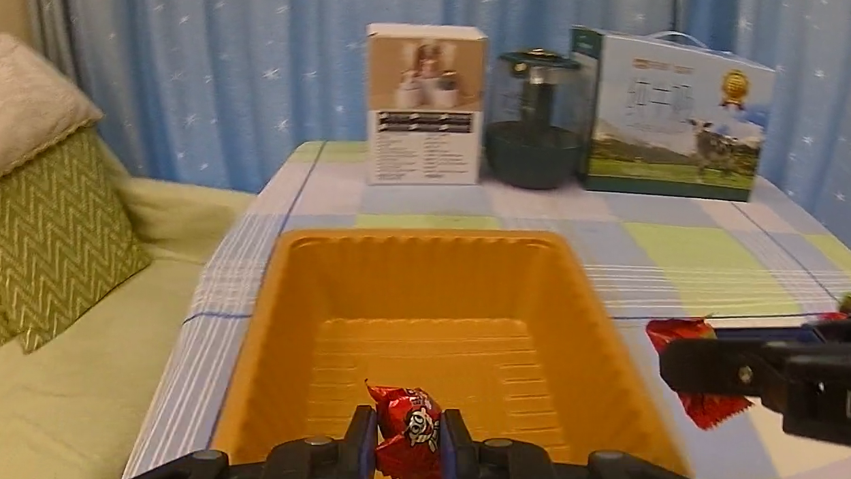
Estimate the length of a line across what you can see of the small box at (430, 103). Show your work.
True span: about 13.1 cm
Opposite edges: (367, 103), (482, 103)
Span in the image = 482 - 367 = 115 px
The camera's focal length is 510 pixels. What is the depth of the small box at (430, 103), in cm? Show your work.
Depth = focal length * true span / span in the image = 510 * 13.1 / 115 = 58.1 cm
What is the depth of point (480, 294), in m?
0.381
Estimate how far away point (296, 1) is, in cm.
84.7
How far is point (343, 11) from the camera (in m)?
0.840
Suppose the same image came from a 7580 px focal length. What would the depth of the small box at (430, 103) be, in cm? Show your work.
Depth = focal length * true span / span in the image = 7580 * 13.1 / 115 = 863.5 cm
